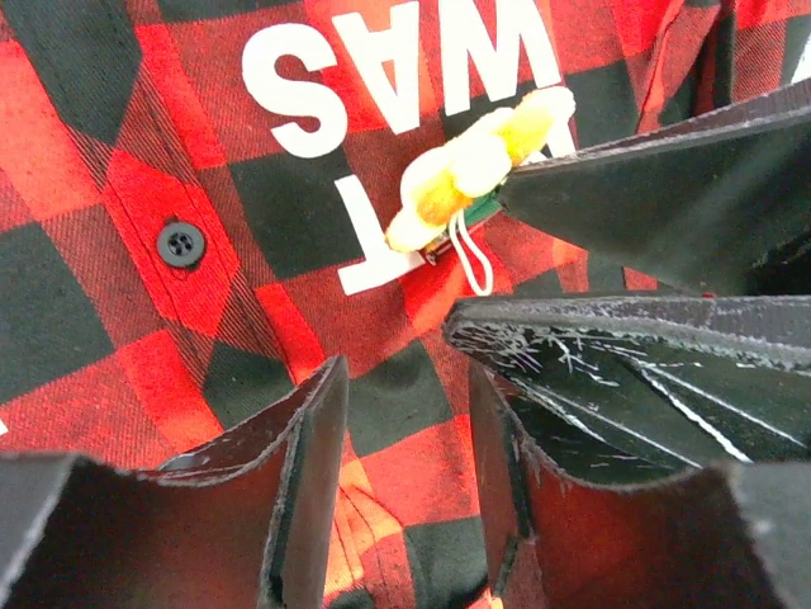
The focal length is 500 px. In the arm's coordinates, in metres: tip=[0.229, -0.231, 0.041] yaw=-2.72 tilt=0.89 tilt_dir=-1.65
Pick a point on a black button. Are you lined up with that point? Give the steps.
Black button: pixel (181, 244)
Going straight down, the gripper lands at: (371, 353)
Offset right in the picture ≈ -0.057 m
Offset up in the picture ≈ 0.037 m
Picture right, in the arm's axes = (cos(yaw), sin(yaw)) = (cos(-2.72), sin(-2.72)) = (-0.912, -0.409)
Picture up, in the arm's axes = (-sin(yaw), cos(yaw)) = (0.409, -0.912)
Move = offset right · picture right + offset up · picture up = -0.057 · (-0.912, -0.409) + 0.037 · (0.409, -0.912) = (0.067, -0.010) m
Target = tip + move = (0.229, -0.231) + (0.067, -0.010) = (0.296, -0.241) m
Distance to move = √(0.067² + (-0.010)²) = 0.068 m
Lined up (within 0.02 m)? 0.068 ≥ 0.02, so no
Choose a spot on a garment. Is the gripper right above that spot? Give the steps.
Garment: pixel (150, 111)
Going straight down, the gripper lands at: (371, 353)
Offset right in the picture ≈ -0.063 m
Offset up in the picture ≈ 0.071 m
Picture right, in the arm's axes = (cos(yaw), sin(yaw)) = (cos(-2.72), sin(-2.72)) = (-0.912, -0.409)
Picture up, in the arm's axes = (-sin(yaw), cos(yaw)) = (0.409, -0.912)
Move = offset right · picture right + offset up · picture up = -0.063 · (-0.912, -0.409) + 0.071 · (0.409, -0.912) = (0.086, -0.039) m
Target = tip + move = (0.229, -0.231) + (0.086, -0.039) = (0.315, -0.270) m
Distance to move = √(0.086² + (-0.039)²) = 0.094 m
Lined up (within 0.02 m)? 0.094 ≥ 0.02, so no
